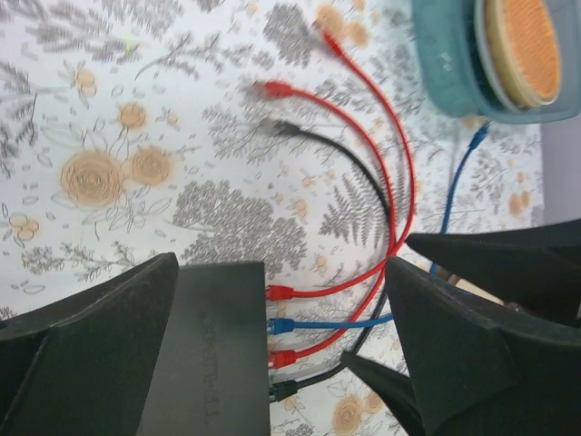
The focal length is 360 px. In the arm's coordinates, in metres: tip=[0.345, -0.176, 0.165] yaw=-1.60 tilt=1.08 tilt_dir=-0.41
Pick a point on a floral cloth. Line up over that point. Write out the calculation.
Floral cloth: pixel (138, 154)
Where the gripper would land: (168, 257)
Gap right in the picture: about -0.025 m
Gap up in the picture: about 0.076 m
Picture right, in the arm's axes = (cos(yaw), sin(yaw)) = (cos(-1.60), sin(-1.60)) = (-0.029, -1.000)
Picture up, in the arm's axes = (-sin(yaw), cos(yaw)) = (1.000, -0.029)
Move = gap right * picture right + gap up * picture up = -0.025 * (-0.029, -1.000) + 0.076 * (1.000, -0.029) = (0.077, 0.023) m
New position = tip + move = (0.345, -0.176) + (0.077, 0.023) = (0.422, -0.153) m
Distance to move = sqrt(0.077^2 + 0.023^2) = 0.080 m
Lined up before moving (within 0.02 m)? 0.080 >= 0.02, so no
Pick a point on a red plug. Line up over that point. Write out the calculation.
Red plug: pixel (277, 292)
Where the gripper would land: (168, 257)
Gap right in the picture: about 0.089 m
Gap up in the picture: about -0.030 m
Picture right, in the arm's axes = (cos(yaw), sin(yaw)) = (cos(-1.60), sin(-1.60)) = (-0.029, -1.000)
Picture up, in the arm's axes = (-sin(yaw), cos(yaw)) = (1.000, -0.029)
Move = gap right * picture right + gap up * picture up = 0.089 * (-0.029, -1.000) + (-0.030) * (1.000, -0.029) = (-0.033, -0.088) m
New position = tip + move = (0.345, -0.176) + (-0.033, -0.088) = (0.312, -0.264) m
Distance to move = sqrt((-0.033)^2 + (-0.088)^2) = 0.094 m
Lined up before moving (within 0.02 m)? 0.094 >= 0.02, so no
